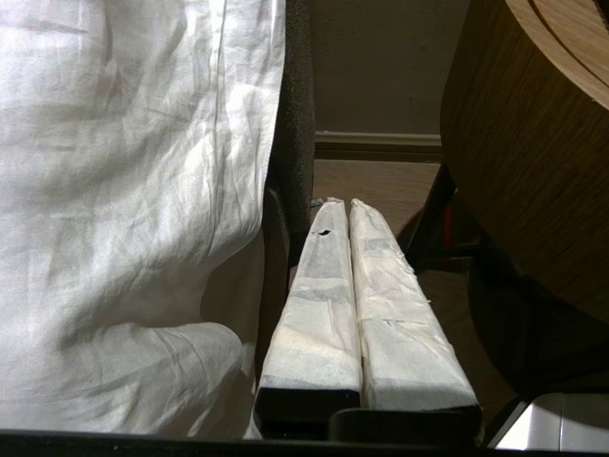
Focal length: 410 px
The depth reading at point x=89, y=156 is 16.3 cm.
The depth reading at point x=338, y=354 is 7.7 cm.
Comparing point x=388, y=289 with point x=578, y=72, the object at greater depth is point x=578, y=72.
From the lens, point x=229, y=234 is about 22.1 cm away.
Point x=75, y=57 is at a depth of 15.9 cm.
